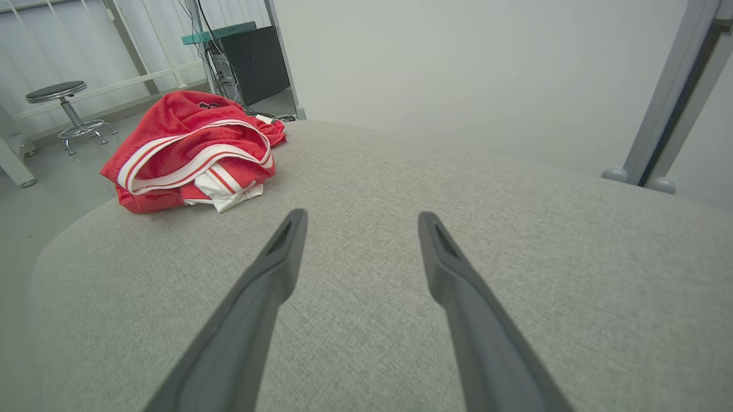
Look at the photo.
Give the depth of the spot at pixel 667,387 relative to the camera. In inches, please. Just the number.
5.1

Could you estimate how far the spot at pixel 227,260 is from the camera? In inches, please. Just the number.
9.9

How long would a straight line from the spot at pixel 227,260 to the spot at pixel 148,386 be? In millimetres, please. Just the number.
103

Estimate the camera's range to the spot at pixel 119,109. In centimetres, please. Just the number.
231.0

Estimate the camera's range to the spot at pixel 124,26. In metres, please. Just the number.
2.199

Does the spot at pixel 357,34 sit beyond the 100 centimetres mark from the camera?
nope

